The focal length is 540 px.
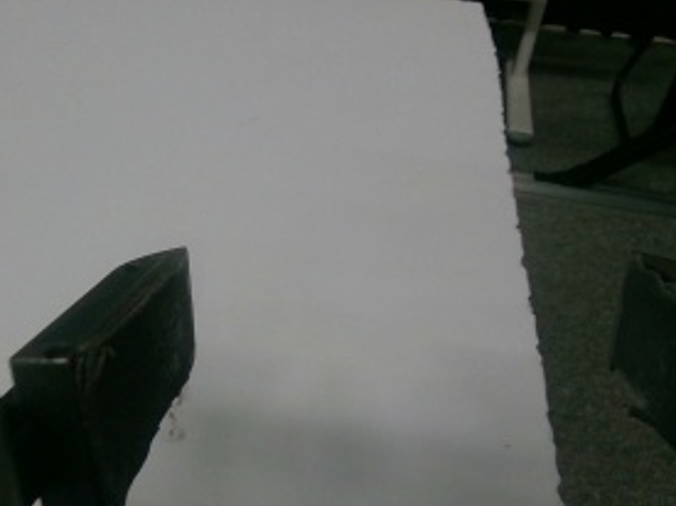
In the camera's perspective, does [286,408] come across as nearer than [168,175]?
Yes

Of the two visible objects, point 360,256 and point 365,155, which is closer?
point 360,256

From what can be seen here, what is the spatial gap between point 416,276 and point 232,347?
64mm

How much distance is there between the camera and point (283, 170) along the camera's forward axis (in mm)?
217

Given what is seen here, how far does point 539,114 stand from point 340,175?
1509 mm

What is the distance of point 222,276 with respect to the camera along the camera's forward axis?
17.2cm

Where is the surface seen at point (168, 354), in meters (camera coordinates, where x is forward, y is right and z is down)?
(0.087, -0.028, 0.017)

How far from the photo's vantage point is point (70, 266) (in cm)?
17.3

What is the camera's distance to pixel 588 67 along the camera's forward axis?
72.01 inches

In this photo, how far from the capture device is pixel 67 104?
24.9 centimetres

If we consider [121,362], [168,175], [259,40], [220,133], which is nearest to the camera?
[121,362]

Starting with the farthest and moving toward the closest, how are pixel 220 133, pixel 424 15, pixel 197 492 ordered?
1. pixel 424 15
2. pixel 220 133
3. pixel 197 492

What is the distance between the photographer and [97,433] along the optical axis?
0.215 feet

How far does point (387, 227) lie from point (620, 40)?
2.289m

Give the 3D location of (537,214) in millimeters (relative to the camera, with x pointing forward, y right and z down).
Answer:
(1268, 477, -91)

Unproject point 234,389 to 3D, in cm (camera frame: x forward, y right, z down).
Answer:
(14.2, -2.7, 3.6)

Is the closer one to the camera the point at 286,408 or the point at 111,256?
the point at 286,408

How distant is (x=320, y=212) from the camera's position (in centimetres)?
19.8

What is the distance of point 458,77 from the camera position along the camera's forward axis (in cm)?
28.9

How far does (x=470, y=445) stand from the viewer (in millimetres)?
132

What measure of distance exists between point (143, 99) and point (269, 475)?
19.7cm

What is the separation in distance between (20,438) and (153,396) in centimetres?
2.1

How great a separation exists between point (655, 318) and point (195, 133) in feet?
0.653
